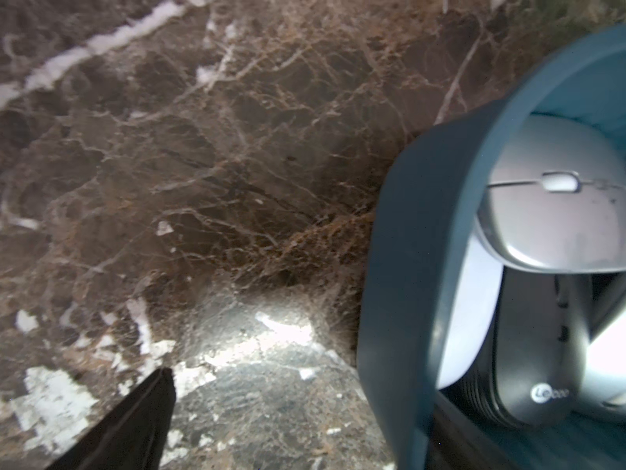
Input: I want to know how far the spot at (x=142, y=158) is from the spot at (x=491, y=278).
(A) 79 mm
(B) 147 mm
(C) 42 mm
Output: B
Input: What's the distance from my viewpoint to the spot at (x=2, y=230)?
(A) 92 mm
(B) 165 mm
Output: A
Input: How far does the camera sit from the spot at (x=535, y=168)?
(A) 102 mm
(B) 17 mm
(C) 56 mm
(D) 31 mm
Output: A
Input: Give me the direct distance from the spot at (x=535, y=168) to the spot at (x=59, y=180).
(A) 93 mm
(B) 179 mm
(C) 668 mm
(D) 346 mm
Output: B
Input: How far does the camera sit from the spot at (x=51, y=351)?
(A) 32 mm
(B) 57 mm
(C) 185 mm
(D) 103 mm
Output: D
